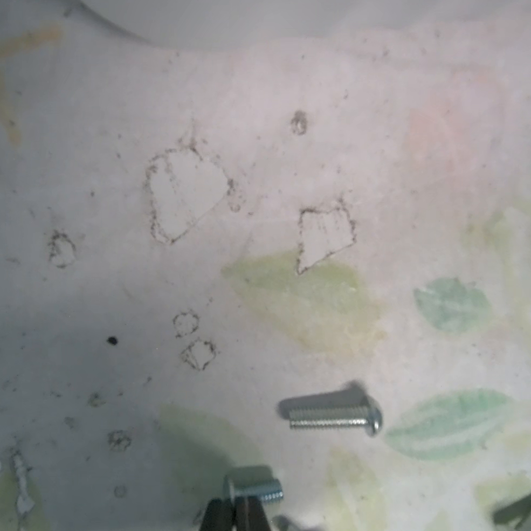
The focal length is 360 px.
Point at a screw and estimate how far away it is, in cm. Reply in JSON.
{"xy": [363, 414], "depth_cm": 9.7}
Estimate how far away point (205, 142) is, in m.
0.084
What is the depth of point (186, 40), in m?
0.077
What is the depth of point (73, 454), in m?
0.097
